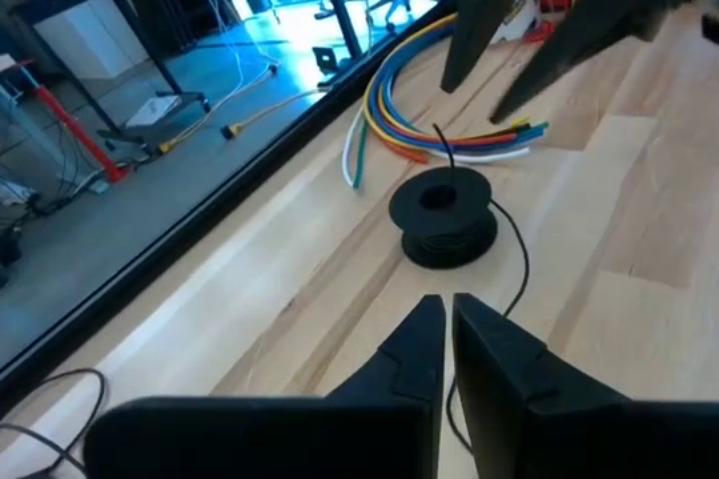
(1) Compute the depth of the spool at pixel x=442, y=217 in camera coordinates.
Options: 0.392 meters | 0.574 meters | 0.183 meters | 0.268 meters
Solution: 0.268 meters
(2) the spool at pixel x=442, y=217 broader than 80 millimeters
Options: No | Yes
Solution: No
